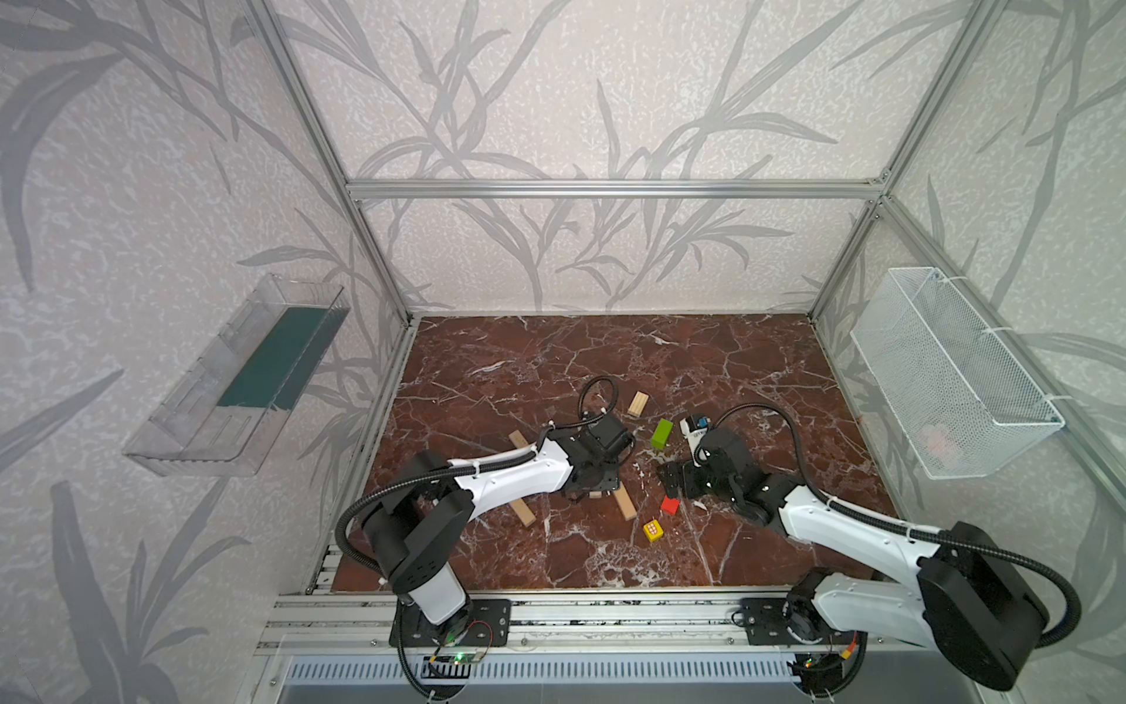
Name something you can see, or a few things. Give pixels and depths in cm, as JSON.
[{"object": "yellow dice cube", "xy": [653, 530], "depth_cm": 83.9}, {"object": "grooved wood block", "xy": [640, 399], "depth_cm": 104.1}, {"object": "green block", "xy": [661, 432], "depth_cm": 97.9}, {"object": "white wire basket", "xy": [942, 406], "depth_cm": 80.8}, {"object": "clear plastic bin", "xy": [219, 415], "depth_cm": 64.8}]
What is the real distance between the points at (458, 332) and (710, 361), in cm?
69.5
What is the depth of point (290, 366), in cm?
64.6
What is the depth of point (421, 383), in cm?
108.9
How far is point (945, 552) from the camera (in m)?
0.462
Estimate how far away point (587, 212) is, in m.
1.038
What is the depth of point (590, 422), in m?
0.711
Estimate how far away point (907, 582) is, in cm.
46.9
